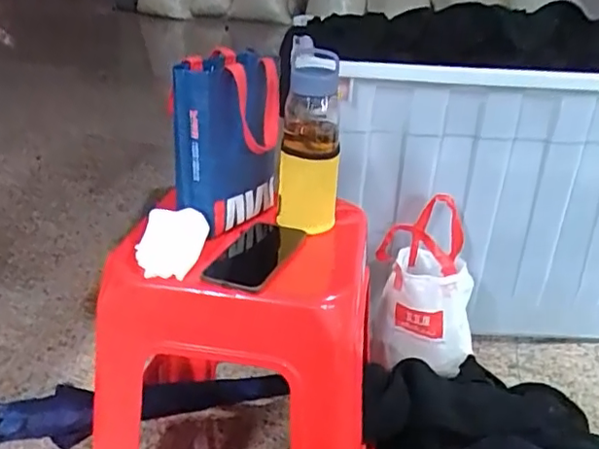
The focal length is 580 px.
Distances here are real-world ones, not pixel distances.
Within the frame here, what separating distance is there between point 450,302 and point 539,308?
0.376 metres

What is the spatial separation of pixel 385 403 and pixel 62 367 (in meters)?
0.681

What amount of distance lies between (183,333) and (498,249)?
2.671ft

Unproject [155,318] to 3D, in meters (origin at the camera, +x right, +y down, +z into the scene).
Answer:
(-0.166, 0.108, 0.667)

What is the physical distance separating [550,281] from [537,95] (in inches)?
16.75

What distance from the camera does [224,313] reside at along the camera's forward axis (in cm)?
65.2

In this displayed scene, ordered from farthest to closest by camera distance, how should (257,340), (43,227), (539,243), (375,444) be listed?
(43,227) → (539,243) → (375,444) → (257,340)

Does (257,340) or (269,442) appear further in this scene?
(269,442)

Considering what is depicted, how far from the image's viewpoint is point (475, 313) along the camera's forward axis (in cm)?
129.7

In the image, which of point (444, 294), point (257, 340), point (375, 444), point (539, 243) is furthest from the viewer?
point (539, 243)

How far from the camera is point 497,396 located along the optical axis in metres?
0.917

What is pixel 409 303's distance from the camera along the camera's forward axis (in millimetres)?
1044

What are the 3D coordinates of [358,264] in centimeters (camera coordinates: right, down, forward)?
(7.3, 5.0, 71.7)

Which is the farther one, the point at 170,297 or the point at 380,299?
the point at 380,299

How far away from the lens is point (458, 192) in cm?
122.5

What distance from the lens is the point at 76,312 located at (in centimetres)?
133.0

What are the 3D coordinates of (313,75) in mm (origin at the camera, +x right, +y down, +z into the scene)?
(17, -177, 691)

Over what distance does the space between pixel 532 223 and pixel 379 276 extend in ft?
1.243

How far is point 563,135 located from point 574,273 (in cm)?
32.3

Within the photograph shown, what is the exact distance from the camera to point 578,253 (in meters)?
1.227

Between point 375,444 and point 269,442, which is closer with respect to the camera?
point 375,444

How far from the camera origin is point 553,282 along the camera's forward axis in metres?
1.260

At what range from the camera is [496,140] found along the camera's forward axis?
112.9cm
